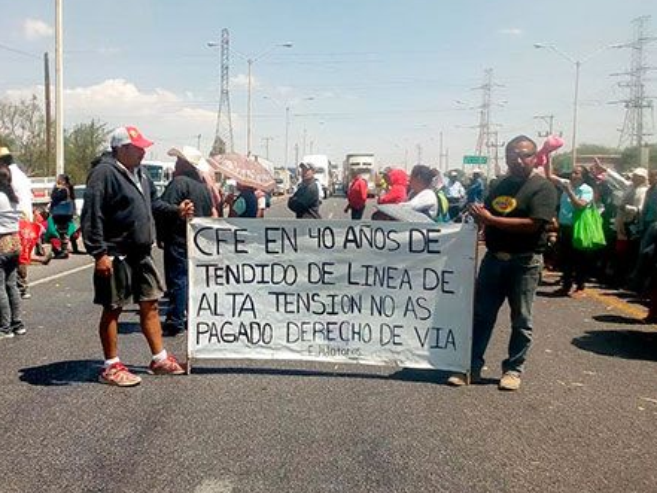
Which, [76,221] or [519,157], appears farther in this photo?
[76,221]

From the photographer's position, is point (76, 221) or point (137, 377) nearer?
point (137, 377)

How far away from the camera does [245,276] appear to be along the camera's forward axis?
6567 mm

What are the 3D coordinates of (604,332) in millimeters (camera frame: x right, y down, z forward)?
(3105, 975, 8908)

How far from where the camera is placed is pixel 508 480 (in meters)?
4.35

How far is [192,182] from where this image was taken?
7.79m

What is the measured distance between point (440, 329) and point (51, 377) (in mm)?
3219

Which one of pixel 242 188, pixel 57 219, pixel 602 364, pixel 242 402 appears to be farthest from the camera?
pixel 57 219

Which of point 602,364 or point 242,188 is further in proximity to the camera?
point 242,188

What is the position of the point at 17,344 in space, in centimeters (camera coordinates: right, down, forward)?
(-307, 97, 748)

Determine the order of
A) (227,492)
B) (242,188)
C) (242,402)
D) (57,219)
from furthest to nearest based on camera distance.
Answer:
(57,219)
(242,188)
(242,402)
(227,492)

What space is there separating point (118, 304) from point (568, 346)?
4.68 m

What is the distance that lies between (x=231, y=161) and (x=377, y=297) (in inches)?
129

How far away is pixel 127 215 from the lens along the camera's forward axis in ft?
19.4

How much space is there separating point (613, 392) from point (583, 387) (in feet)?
0.75

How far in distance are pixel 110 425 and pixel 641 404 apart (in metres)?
3.94

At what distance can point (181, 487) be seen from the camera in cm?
408

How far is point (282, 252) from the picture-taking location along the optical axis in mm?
6575

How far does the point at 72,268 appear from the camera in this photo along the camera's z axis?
1467cm

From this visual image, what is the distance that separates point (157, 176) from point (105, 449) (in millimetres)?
33842

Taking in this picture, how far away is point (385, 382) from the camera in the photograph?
21.0ft

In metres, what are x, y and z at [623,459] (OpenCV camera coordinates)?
(1.78, 1.29, 4.78)

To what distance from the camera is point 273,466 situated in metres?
4.41
